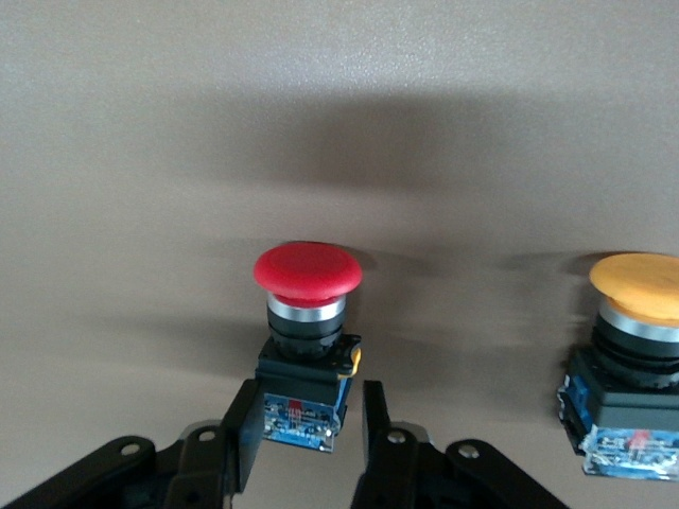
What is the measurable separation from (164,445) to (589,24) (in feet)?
0.850

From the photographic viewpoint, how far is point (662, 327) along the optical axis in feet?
0.427

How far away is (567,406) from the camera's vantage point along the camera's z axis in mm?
167

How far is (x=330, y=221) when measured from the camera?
6.37 inches

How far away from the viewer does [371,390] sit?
146mm

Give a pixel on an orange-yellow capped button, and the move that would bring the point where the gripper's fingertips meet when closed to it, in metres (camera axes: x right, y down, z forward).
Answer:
(636, 293), offset (0.106, -0.048, -0.033)

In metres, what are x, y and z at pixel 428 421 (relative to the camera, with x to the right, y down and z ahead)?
(0.040, 0.076, 0.189)

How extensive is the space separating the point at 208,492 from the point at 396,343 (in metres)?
0.104

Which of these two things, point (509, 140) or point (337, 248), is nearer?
point (509, 140)

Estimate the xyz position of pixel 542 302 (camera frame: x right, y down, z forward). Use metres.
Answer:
(0.080, 0.019, 0.162)

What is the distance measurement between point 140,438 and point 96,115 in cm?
12.2

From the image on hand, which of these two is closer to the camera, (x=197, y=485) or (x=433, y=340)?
(x=197, y=485)

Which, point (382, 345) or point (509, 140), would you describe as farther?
point (382, 345)

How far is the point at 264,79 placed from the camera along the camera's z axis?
0.482 feet

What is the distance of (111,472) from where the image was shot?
10.0 centimetres

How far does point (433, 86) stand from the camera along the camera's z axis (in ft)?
0.462

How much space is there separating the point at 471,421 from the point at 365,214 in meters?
0.107

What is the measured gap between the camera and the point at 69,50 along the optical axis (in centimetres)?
15.2
